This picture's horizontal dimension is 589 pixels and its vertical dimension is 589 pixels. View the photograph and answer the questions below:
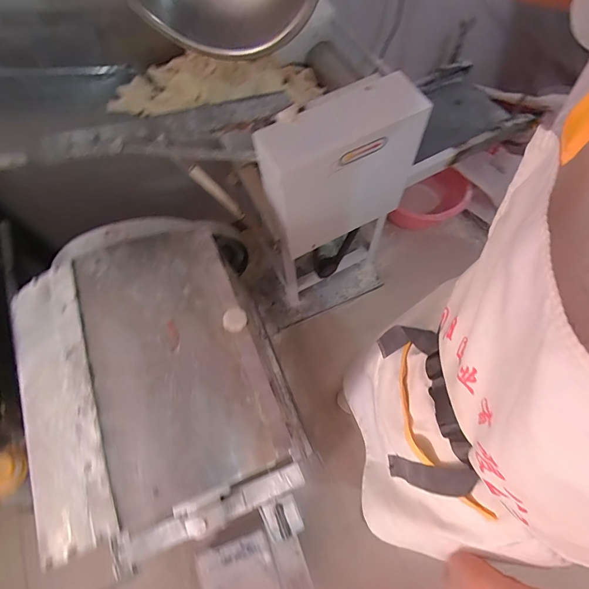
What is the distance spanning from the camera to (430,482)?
42.2 cm

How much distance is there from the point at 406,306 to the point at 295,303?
515 mm

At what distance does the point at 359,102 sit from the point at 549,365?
764mm

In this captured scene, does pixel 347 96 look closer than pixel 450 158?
Yes

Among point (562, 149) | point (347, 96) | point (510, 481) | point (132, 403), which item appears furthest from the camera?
point (347, 96)

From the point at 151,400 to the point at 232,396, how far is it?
0.442 ft

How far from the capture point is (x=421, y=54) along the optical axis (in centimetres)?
135.1

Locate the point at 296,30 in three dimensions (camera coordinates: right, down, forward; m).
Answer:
(0.003, -0.413, 0.560)

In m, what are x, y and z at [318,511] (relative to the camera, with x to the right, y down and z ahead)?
(0.088, 0.787, 1.301)

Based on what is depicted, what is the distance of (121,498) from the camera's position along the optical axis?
0.551m

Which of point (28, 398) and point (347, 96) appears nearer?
point (28, 398)

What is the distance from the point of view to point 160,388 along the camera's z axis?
2.019ft

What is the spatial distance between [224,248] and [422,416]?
0.966m

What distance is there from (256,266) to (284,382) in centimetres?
57.6

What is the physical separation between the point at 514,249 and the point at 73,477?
2.274 feet

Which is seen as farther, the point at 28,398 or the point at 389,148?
the point at 389,148

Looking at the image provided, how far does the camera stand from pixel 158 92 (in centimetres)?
75.4

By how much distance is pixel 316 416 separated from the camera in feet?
4.619

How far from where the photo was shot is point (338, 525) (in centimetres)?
127.8

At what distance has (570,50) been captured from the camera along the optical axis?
129.2 centimetres

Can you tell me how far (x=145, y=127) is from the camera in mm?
642

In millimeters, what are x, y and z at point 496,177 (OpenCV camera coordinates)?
(857, -498, 1524)

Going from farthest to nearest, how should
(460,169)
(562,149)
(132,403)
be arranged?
(460,169) → (132,403) → (562,149)
